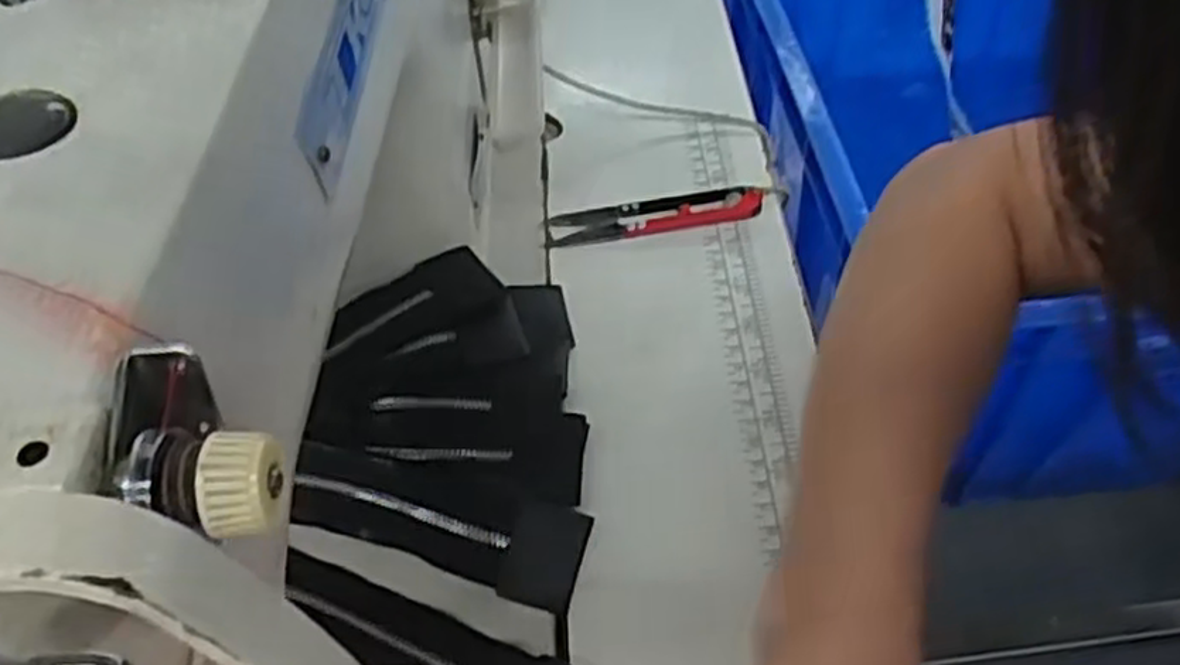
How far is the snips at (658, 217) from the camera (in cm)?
47.2
